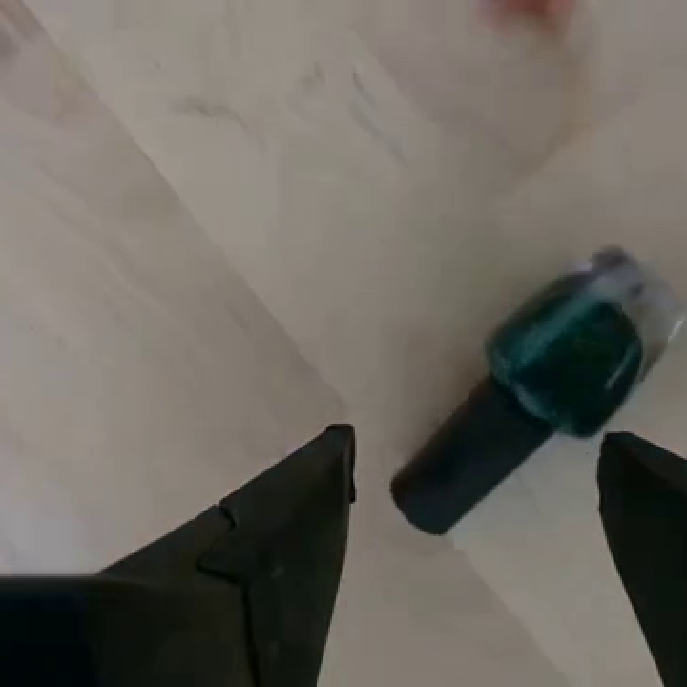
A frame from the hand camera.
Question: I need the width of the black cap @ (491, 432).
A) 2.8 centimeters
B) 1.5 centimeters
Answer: B) 1.5 centimeters

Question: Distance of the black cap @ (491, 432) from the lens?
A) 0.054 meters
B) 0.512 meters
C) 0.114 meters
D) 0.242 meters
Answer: C) 0.114 meters

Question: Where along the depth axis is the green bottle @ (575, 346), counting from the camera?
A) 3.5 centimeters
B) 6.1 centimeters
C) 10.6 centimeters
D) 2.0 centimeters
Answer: C) 10.6 centimeters

